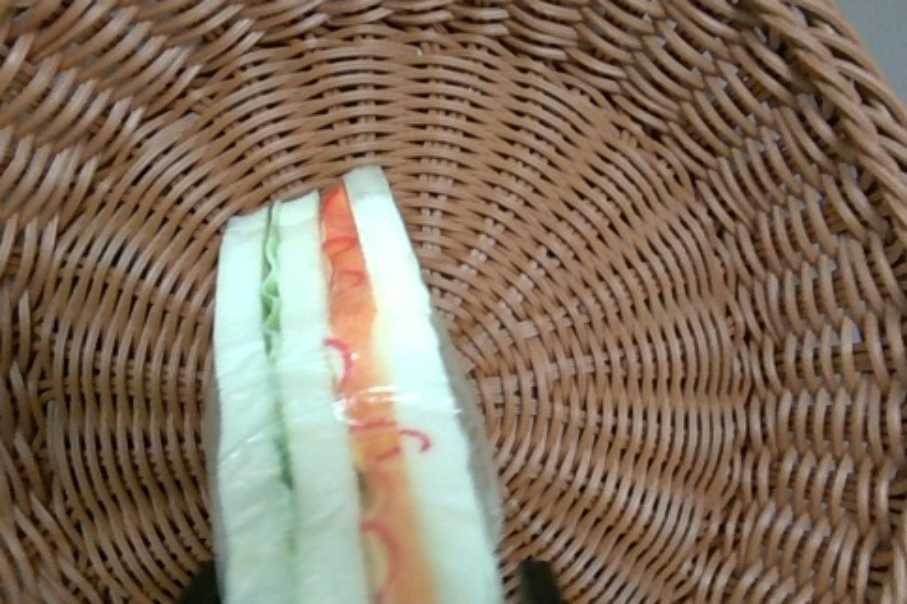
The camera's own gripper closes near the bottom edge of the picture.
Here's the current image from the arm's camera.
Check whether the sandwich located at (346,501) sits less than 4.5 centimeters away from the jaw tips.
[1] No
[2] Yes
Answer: [2] Yes
